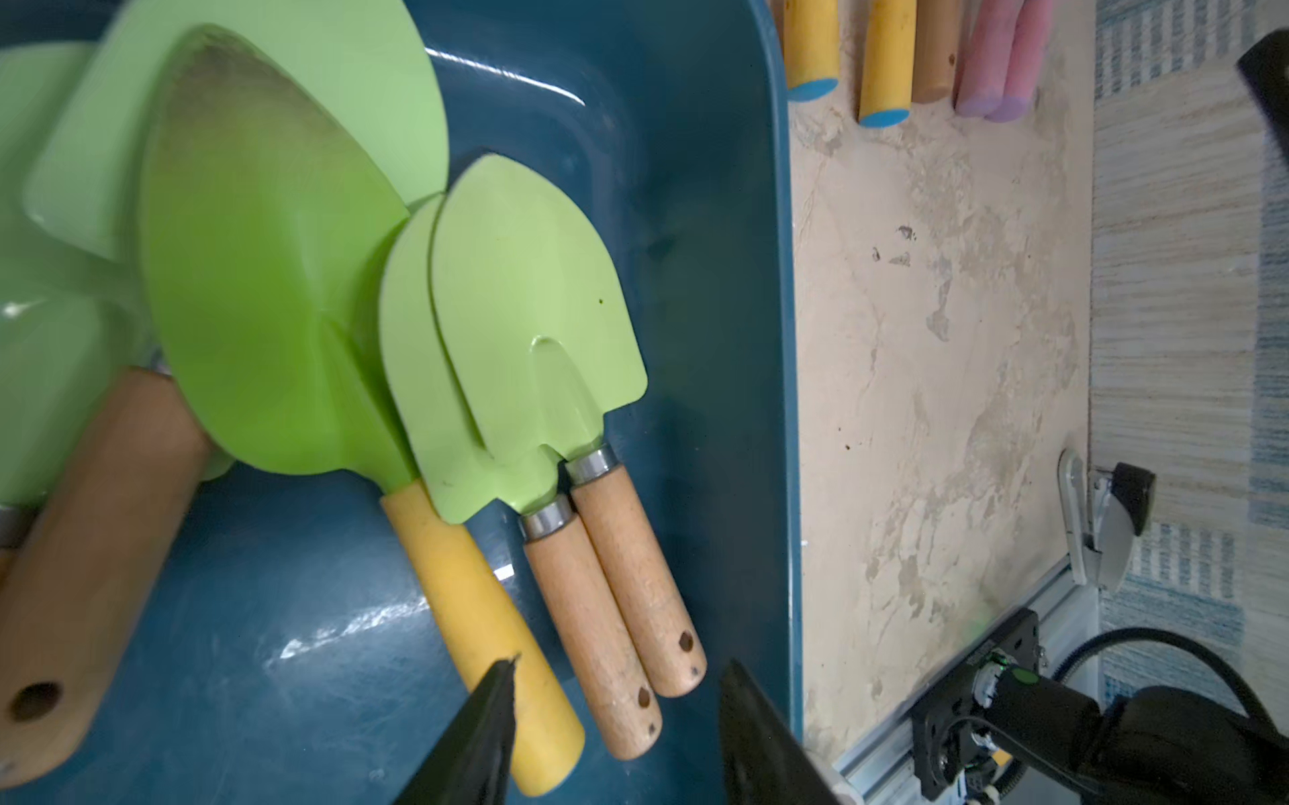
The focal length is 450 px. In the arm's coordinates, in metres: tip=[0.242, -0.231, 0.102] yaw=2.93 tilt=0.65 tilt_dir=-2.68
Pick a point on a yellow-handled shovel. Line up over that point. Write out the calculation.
Yellow-handled shovel: at (482, 612)
Spot straight below the gripper: (518, 526)
Offset right in the picture ≈ -0.017 m
Offset up in the picture ≈ -0.017 m
Picture right, in the arm's axes = (cos(yaw), sin(yaw)) = (cos(2.93), sin(2.93)) = (-0.978, 0.210)
Picture up, in the arm's axes = (-sin(yaw), cos(yaw)) = (-0.210, -0.978)
Move = offset right × picture right + offset up × picture up = -0.017 × (-0.978, 0.210) + (-0.017) × (-0.210, -0.978) = (0.020, 0.013) m
New position = tip + move = (0.242, -0.231) + (0.020, 0.013) = (0.262, -0.218) m
Distance to move = √(0.020² + 0.013²) = 0.024 m
Lined up already (within 0.02 m)? 0.024 ≥ 0.02, so no
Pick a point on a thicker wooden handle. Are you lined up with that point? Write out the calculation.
Thicker wooden handle: at (90, 559)
Spot straight below the gripper: (518, 526)
Offset right in the picture ≈ -0.098 m
Offset up in the picture ≈ 0.016 m, after correcting for the viewing angle (in raw pixels, the point is below the landing spot)
Picture right, in the arm's axes = (cos(yaw), sin(yaw)) = (cos(2.93), sin(2.93)) = (-0.978, 0.210)
Picture up, in the arm's axes = (-sin(yaw), cos(yaw)) = (-0.210, -0.978)
Move = offset right × picture right + offset up × picture up = -0.098 × (-0.978, 0.210) + 0.016 × (-0.210, -0.978) = (0.092, -0.036) m
New position = tip + move = (0.242, -0.231) + (0.092, -0.036) = (0.334, -0.267) m
Distance to move = √(0.092² + (-0.036)²) = 0.099 m
Lined up (within 0.02 m)? 0.099 ≥ 0.02, so no
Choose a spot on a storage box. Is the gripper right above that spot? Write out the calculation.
Storage box: at (782, 334)
Spot straight below the gripper: (518, 526)
Offset right in the picture ≈ 0.069 m
Offset up in the picture ≈ 0.063 m
Picture right, in the arm's axes = (cos(yaw), sin(yaw)) = (cos(2.93), sin(2.93)) = (-0.978, 0.210)
Picture up, in the arm's axes = (-sin(yaw), cos(yaw)) = (-0.210, -0.978)
Move = offset right × picture right + offset up × picture up = 0.069 × (-0.978, 0.210) + 0.063 × (-0.210, -0.978) = (-0.081, -0.047) m
New position = tip + move = (0.242, -0.231) + (-0.081, -0.047) = (0.161, -0.278) m
Distance to move = √((-0.081)² + (-0.047)²) = 0.094 m
Lined up (within 0.02 m)? 0.094 ≥ 0.02, so no
